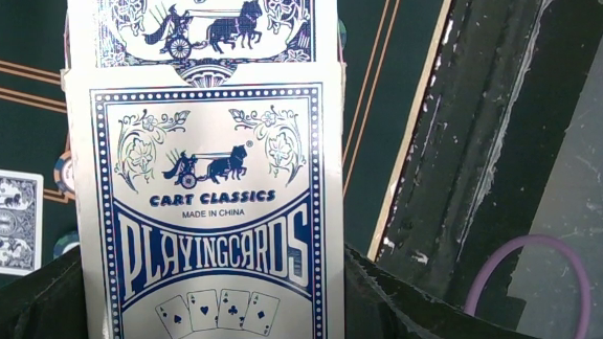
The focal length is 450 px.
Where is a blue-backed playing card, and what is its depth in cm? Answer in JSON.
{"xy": [4, 194], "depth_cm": 36.0}
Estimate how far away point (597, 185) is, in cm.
34.8
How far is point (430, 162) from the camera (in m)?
0.35
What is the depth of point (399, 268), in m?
0.37
